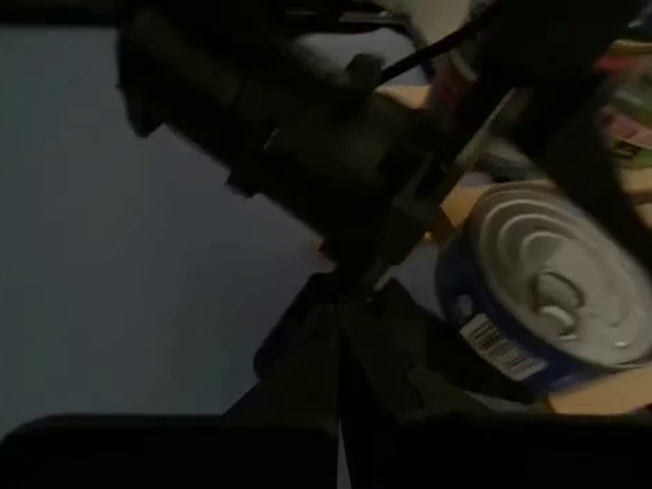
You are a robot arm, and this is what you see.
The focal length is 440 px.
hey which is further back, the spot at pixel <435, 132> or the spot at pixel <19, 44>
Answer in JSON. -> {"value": "spot at pixel <19, 44>"}
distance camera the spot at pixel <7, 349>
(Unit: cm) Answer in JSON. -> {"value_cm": 28.3}
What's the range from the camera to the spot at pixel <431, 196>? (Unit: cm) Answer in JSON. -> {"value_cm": 15.6}
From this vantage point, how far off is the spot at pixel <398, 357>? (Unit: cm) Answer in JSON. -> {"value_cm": 7.6}
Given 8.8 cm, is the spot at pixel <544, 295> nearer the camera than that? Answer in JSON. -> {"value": false}
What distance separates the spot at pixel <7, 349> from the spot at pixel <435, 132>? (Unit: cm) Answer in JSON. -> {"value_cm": 30.6}
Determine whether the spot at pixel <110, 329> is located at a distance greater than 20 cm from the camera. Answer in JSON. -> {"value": true}
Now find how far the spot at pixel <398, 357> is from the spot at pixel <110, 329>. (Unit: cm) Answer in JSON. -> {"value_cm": 29.3}
